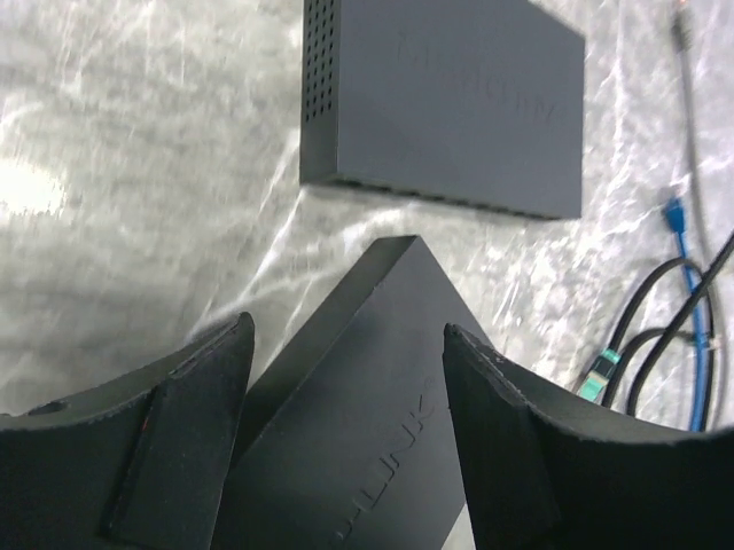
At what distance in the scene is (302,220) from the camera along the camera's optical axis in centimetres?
16.6

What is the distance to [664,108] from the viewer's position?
0.37 meters

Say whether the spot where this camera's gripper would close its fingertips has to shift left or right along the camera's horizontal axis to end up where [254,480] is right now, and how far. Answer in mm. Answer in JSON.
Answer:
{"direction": "left", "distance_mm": 27}

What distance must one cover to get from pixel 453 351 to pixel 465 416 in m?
0.02

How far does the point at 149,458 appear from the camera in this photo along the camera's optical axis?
8.0cm

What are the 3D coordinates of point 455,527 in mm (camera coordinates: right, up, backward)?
(45, -124, -221)

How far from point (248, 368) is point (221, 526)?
0.04m

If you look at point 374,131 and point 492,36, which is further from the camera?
point 492,36

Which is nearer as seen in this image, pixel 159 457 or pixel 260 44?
pixel 159 457

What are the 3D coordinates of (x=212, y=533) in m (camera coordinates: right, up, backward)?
(-0.043, -0.071, -0.124)

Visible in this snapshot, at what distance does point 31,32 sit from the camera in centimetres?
11.7

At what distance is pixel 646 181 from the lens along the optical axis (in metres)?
0.35

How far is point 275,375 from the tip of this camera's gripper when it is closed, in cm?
2.9

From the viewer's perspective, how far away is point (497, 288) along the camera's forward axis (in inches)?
9.33

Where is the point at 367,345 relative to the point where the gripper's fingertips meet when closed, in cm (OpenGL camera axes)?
(0.7, -0.6, -0.5)

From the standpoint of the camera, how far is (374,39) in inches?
6.06

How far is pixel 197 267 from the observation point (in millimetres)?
144

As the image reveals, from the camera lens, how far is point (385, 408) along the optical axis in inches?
6.29

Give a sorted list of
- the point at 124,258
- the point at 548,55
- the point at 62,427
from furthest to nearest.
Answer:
the point at 548,55 → the point at 124,258 → the point at 62,427

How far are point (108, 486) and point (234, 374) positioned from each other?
62 mm

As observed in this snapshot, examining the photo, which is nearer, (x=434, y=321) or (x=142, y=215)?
(x=142, y=215)

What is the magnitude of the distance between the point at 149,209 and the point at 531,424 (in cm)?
12.0

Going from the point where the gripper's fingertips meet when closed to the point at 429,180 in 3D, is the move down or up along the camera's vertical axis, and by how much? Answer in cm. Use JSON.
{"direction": "up", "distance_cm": 5.5}

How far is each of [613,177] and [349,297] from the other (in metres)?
0.25

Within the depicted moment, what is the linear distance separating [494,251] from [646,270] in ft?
0.64

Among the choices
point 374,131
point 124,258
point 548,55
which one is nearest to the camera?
point 124,258

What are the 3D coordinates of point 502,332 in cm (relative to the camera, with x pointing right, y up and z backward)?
(7.4, -2.9, -24.1)
